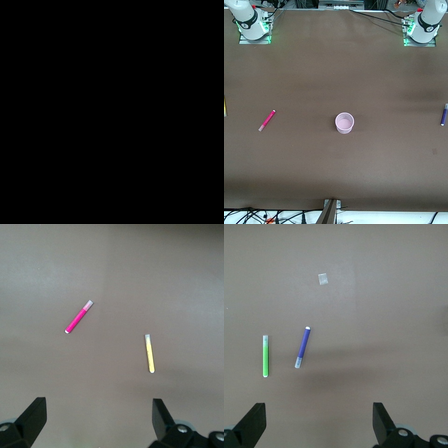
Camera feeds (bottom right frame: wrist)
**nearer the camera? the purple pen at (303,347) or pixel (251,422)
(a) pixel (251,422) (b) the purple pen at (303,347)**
a

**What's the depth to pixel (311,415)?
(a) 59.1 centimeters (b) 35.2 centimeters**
a

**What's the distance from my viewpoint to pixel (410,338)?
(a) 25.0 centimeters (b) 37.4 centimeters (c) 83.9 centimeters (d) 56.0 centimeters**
d

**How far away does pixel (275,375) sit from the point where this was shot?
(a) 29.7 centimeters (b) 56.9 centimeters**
b

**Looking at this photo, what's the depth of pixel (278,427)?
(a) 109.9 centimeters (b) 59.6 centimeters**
b

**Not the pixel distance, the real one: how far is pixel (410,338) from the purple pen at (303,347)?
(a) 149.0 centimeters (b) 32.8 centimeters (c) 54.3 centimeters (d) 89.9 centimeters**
b

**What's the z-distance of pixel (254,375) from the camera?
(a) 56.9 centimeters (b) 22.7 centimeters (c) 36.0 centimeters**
a

